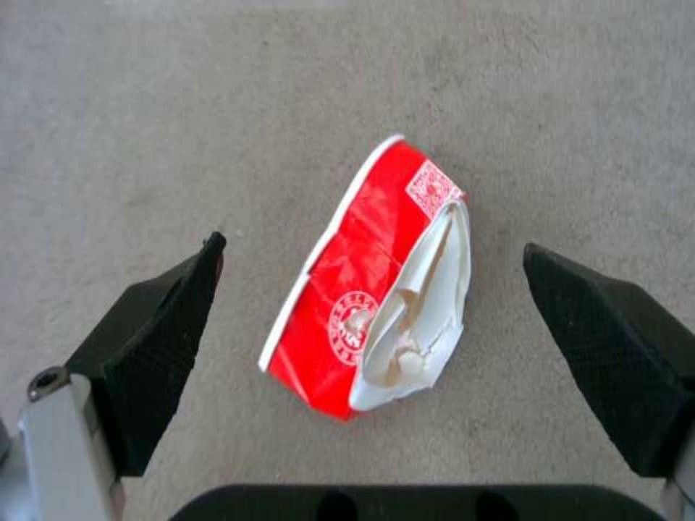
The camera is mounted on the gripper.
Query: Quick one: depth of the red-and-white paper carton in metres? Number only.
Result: 0.251
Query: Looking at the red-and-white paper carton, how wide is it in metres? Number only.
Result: 0.110
